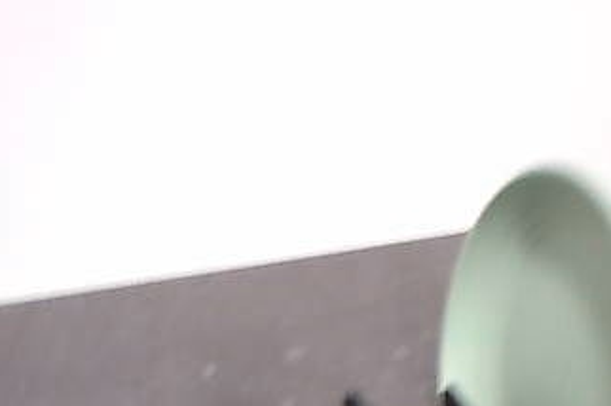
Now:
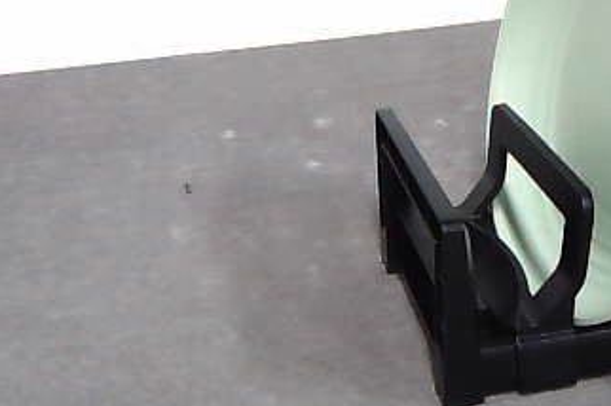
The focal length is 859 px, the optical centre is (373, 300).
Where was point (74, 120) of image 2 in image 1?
[66, 357]
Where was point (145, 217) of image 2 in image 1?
out of view
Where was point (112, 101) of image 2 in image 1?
[101, 334]
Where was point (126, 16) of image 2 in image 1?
[112, 247]
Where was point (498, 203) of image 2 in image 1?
out of view
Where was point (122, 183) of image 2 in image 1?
out of view
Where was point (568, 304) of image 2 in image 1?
out of view
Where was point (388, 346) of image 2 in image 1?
out of view
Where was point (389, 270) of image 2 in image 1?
out of view
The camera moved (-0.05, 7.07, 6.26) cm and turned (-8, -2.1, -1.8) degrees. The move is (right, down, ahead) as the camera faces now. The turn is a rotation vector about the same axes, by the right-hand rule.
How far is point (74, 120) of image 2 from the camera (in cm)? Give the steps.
In image 1: (66, 357)
Lens distortion: small
With the camera's turn undone = (66, 357) rotated by (8, 2.1, 1.8) degrees = (101, 228)
Parallax in y = 228 − 120 = 108 px
Pixels from centre = 228 − 300 = -72 px
Depth = (focal length × move down − pixels from centre × move ahead) / parallax = (859 × 7.07 − (-72) × 6.26) / 108 = (6073.13 − (-450.72)) / 108 = 6523.85 / 108 = 60.4 cm
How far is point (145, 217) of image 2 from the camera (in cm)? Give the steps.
In image 1: out of view, so can't triangulate
Depth by eye ≈ 47.5 cm
